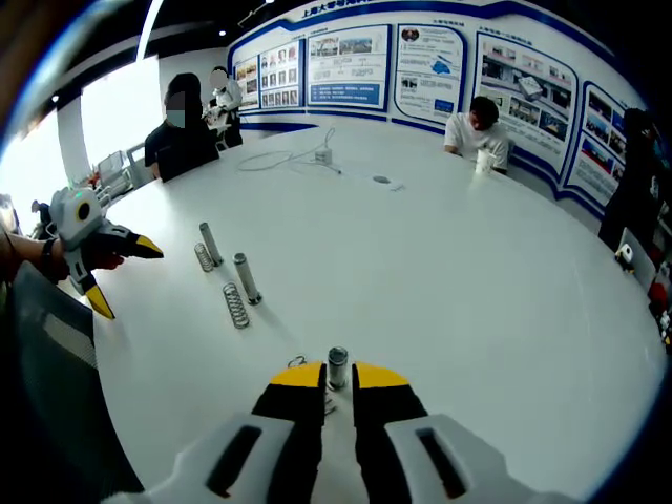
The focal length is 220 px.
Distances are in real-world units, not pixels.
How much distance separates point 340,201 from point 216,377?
322mm

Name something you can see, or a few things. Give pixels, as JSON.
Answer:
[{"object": "poster-covered wall", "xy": [420, 63]}]

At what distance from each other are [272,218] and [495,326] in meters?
0.33

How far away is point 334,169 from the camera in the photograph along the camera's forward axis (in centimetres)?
48.8

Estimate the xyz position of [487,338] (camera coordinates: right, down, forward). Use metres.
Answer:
(0.151, 0.082, 0.180)

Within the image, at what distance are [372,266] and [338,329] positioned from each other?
0.09 metres

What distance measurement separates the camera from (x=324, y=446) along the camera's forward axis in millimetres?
115

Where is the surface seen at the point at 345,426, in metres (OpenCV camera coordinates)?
(0.004, 0.122, 0.127)

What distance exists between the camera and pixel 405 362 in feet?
0.55

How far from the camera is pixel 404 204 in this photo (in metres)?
0.38

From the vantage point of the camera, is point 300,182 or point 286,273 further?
point 300,182

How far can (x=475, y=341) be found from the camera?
0.18 m

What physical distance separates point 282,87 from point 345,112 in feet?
4.11

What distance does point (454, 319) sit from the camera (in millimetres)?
199

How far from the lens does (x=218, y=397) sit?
5.27 inches

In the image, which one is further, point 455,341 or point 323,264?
point 323,264

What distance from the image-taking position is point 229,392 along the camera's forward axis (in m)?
0.14

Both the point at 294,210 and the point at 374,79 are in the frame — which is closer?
the point at 294,210
